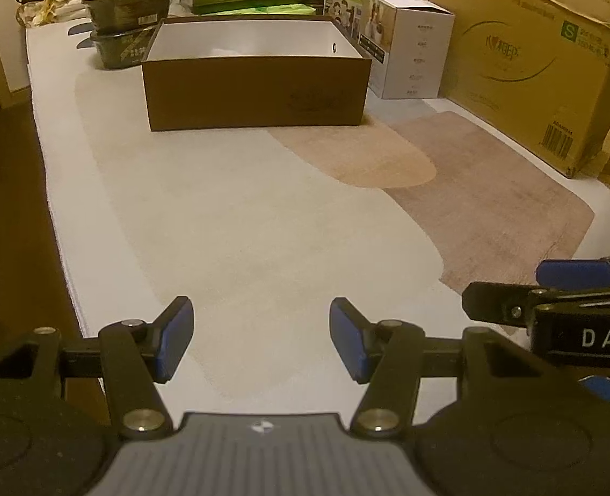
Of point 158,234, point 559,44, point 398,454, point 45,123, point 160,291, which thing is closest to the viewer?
point 398,454

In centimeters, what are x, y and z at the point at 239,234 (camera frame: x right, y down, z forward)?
(-7.3, -1.5, 44.5)

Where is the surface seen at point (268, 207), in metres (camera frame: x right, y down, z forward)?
(-0.043, -0.049, 0.480)

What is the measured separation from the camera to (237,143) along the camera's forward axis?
1.862 ft

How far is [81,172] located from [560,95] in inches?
30.16

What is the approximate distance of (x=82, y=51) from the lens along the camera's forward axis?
2.632ft

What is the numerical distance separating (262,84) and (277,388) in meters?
0.421

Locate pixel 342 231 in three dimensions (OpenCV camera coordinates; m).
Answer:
(0.043, -0.018, 0.465)

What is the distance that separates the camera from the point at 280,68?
1.746 feet

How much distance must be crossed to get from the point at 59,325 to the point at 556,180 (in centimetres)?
110.5

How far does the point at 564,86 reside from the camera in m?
0.529

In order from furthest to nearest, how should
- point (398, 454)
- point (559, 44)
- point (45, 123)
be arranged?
point (45, 123), point (559, 44), point (398, 454)

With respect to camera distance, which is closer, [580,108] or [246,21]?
[580,108]

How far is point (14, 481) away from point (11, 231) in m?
1.296

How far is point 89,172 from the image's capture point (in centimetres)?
49.6

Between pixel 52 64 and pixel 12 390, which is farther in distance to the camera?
pixel 52 64

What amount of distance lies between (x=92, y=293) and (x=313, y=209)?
0.271 m

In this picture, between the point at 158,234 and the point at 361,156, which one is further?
the point at 361,156

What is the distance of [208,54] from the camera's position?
2.345 feet

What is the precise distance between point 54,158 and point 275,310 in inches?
16.53

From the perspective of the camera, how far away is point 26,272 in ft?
3.012

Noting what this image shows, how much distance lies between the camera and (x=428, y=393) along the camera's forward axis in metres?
0.335

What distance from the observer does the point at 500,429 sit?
58 millimetres
